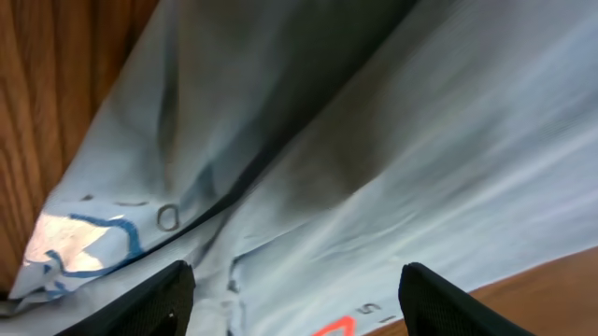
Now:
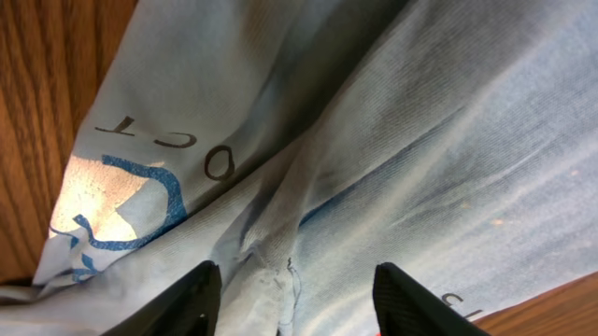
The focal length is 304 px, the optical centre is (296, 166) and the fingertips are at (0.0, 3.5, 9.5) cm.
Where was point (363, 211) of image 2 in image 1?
[287, 253]
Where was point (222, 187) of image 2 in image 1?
[171, 236]
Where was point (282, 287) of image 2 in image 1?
[228, 304]
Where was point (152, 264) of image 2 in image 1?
[117, 289]
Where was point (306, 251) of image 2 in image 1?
[246, 278]
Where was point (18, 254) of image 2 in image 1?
out of view
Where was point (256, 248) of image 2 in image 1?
[202, 280]
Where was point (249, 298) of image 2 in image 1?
[203, 313]
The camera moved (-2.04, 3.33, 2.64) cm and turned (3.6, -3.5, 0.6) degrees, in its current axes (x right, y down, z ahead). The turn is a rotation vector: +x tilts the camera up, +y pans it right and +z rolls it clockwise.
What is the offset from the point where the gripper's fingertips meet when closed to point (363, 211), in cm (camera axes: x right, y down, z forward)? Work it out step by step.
Same point in image 1: (287, 253)
Lens distortion: small
Corrected for the turn = (287, 253) rotated by (-3.6, 3.5, -0.6) degrees = (307, 274)
Disparity in y = 274 - 211 = 63 px
Pixels from centre = 274 - 166 = 108 px
Depth = (focal length * move down - pixels from centre * move ahead) / disparity = (304 * 3.33 - 108 * 2.64) / 63 = (1012.32 - 285.12) / 63 = 727.2 / 63 = 11.5 cm
Right of the camera = (x - centre x) * depth / focal length = (363 - 296) * 11.5 / 304 = 2.5 cm
Down from the camera = (y - centre y) * depth / focal length = (211 - 166) * 11.5 / 304 = 1.7 cm
Offset = (right, down, depth) - fingertips = (2.5, 1.7, 11.5) - (0.0, 3.5, 9.5) = (2.5, -1.8, 2.0) cm
Would the fingertips close on that exact spot? no
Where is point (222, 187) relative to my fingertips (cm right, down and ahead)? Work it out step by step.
Same point in image 1: (171, 236)
Lens distortion: small
Corrected for the turn = (171, 236) rotated by (-3.6, 3.5, -0.6) degrees = (191, 256)
Disparity in y = 256 - 187 = 69 px
Pixels from centre = 256 - 166 = 90 px
Depth = (focal length * move down - pixels from centre * move ahead) / disparity = (304 * 3.33 - 90 * 2.64) / 69 = (1012.32 - 237.6) / 69 = 774.72 / 69 = 11.2 cm
Right of the camera = (x - centre x) * depth / focal length = (222 - 296) * 11.2 / 304 = -2.7 cm
Down from the camera = (y - centre y) * depth / focal length = (187 - 166) * 11.2 / 304 = 0.8 cm
Offset = (right, down, depth) - fingertips = (-2.7, 0.8, 11.2) - (0.0, 3.5, 9.5) = (-2.7, -2.7, 1.7) cm
Would the fingertips close on that exact spot? no
